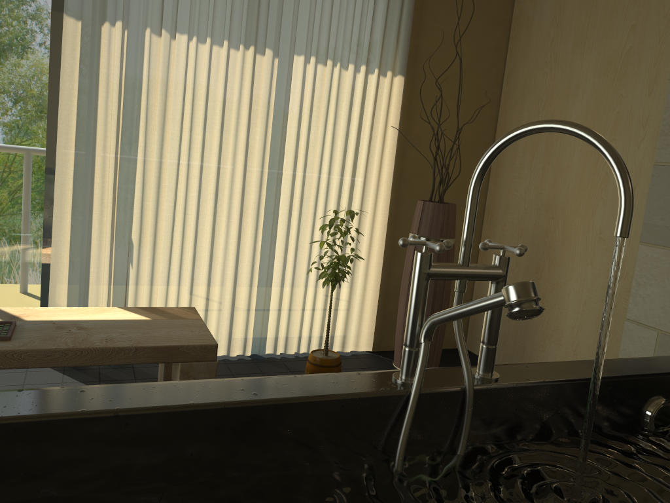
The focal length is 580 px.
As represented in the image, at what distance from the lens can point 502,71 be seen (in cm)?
355

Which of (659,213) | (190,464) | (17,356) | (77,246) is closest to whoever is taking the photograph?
(190,464)

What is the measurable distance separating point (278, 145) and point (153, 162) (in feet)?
2.10

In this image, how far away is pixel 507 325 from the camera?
11.2 ft

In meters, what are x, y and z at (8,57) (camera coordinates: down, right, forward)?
(-0.86, -1.51, 2.69)

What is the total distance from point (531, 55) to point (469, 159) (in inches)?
26.8

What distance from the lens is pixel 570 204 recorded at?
9.91 feet

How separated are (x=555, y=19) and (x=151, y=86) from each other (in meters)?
2.17

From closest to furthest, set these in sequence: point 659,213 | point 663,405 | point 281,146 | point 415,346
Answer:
point 415,346 → point 663,405 → point 659,213 → point 281,146

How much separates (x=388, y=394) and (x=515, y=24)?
10.3 ft

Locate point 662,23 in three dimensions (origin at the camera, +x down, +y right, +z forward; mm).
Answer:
(-972, 1457, 2581)

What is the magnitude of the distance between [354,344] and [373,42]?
1711 millimetres

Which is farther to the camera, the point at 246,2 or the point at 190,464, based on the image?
the point at 246,2

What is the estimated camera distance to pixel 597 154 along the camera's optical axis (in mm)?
2877

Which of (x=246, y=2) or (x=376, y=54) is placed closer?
(x=246, y=2)

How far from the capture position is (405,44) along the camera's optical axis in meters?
3.23

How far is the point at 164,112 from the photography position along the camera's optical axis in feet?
9.16

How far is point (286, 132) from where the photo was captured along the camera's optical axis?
304 centimetres

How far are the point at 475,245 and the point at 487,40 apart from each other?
1.25 meters

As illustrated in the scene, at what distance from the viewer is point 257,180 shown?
3.04 metres

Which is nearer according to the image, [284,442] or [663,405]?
[284,442]

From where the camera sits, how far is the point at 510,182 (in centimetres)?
346

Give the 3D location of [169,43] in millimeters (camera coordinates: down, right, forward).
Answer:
(-943, -783, 2749)
